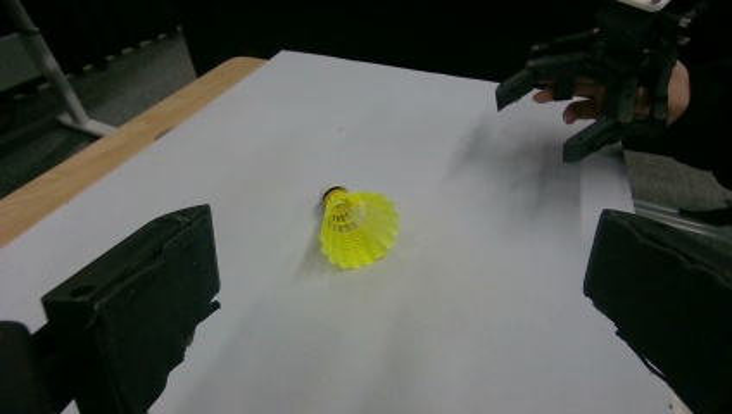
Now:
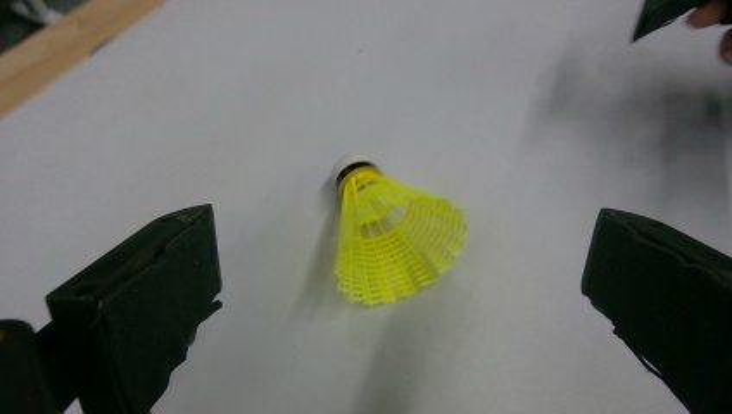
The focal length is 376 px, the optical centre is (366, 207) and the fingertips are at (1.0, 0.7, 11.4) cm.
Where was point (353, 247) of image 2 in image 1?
[331, 236]
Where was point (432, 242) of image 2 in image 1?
[380, 229]
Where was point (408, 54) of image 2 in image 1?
[371, 128]
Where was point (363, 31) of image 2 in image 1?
[342, 116]
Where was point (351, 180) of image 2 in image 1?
[330, 198]
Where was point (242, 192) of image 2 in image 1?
[257, 213]
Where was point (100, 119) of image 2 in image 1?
[165, 175]
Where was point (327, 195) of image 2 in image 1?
[316, 211]
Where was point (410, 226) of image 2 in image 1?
[368, 223]
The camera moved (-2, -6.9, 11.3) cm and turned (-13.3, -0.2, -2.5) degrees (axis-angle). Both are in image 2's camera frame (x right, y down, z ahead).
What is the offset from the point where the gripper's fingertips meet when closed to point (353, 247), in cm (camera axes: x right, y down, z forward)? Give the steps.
Match in image 1: (331, 236)
Lens distortion: small
With the camera's turn undone = (331, 236) rotated by (13.3, 0.2, 2.5) degrees = (333, 147)
Parallax in y = 147 - 247 = -100 px
Pixels from centre = 147 - 207 = -60 px
Depth = (focal length * move down - pixels from centre * move ahead) / parallax = (376 * (-6.9) - (-60) * 11.3) / (-100) = (-2594.4 - (-678)) / (-100) = -1916.4 / (-100) = 19.2 cm
Right of the camera = (x - centre x) * depth / focal length = (353 - 366) * 19.2 / 376 = -0.7 cm
Down from the camera = (y - centre y) * depth / focal length = (247 - 207) * 19.2 / 376 = 2.0 cm
Offset = (right, down, depth) - fingertips = (-0.7, 2.0, 19.2) - (1.0, 0.7, 11.4) = (-1.7, 1.3, 7.8) cm
Would closing now pinch that exact spot? no
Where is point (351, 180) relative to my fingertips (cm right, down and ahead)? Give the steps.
Match in image 1: (330, 198)
Lens distortion: small
With the camera's turn undone = (330, 198) rotated by (13.3, 0.2, 2.5) degrees = (333, 107)
Parallax in y = 107 - 180 = -73 px
Pixels from centre = 107 - 207 = -100 px
Depth = (focal length * move down - pixels from centre * move ahead) / parallax = (376 * (-6.9) - (-100) * 11.3) / (-73) = (-2594.4 - (-1130)) / (-73) = -1464.4 / (-73) = 20.1 cm
Right of the camera = (x - centre x) * depth / focal length = (351 - 366) * 20.1 / 376 = -0.8 cm
Down from the camera = (y - centre y) * depth / focal length = (180 - 207) * 20.1 / 376 = -1.4 cm
Offset = (right, down, depth) - fingertips = (-0.8, -1.4, 20.1) - (1.0, 0.7, 11.4) = (-1.8, -2.1, 8.7) cm
Would closing now pinch that exact spot? no
